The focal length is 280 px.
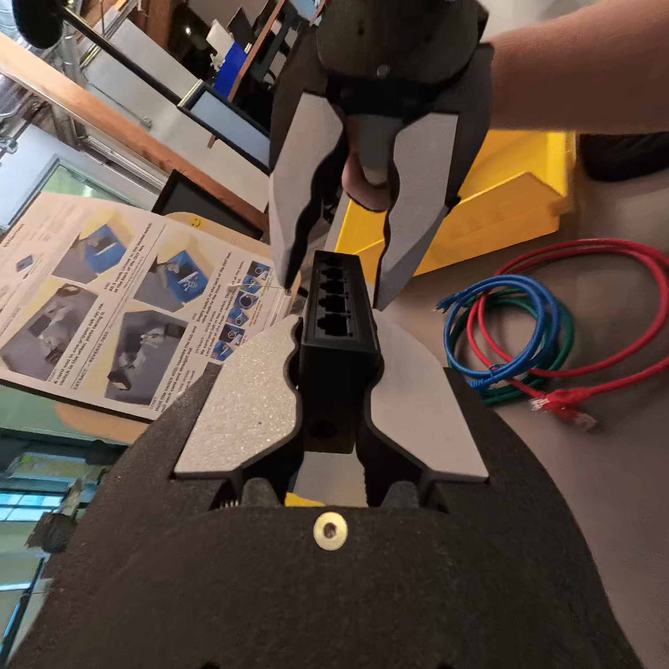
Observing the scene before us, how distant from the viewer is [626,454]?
0.202m

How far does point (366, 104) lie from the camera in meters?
0.141

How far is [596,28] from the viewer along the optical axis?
16.7 centimetres

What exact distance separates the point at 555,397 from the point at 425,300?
0.703ft

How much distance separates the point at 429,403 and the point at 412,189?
9.7cm

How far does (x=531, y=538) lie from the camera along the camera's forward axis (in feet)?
0.172

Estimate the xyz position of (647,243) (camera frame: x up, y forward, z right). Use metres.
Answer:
(0.078, 0.241, 0.269)

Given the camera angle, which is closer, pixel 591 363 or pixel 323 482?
pixel 591 363

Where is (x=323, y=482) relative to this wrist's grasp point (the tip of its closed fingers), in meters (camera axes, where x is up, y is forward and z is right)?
(-0.230, 0.275, -0.016)

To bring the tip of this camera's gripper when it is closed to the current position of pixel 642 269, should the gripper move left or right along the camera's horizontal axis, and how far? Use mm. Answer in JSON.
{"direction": "right", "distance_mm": 262}

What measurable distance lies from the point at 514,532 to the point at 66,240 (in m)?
0.583

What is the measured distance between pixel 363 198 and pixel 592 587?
204mm

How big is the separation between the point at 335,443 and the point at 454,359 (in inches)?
9.33

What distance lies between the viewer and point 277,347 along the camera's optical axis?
3.99 inches

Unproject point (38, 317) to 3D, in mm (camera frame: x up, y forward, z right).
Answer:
(22, 371, -391)

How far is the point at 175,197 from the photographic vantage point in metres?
0.856

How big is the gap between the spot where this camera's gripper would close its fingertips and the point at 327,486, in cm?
35.2

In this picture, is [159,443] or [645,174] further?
[645,174]

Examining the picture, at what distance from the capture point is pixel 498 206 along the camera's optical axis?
0.283 meters

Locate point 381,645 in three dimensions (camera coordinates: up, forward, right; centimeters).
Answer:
(-4.2, 3.8, 0.6)

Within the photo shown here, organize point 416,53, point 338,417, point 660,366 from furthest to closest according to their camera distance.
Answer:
point 660,366 > point 416,53 > point 338,417

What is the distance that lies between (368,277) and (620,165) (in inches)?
11.99

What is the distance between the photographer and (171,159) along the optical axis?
254.0cm

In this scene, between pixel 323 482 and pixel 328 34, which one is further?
pixel 323 482

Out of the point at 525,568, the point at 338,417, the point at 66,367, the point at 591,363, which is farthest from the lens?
the point at 66,367

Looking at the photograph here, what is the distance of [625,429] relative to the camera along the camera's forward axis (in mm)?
208

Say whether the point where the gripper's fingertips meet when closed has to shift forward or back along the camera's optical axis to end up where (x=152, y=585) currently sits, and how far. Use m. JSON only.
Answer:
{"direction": "back", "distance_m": 0.101}
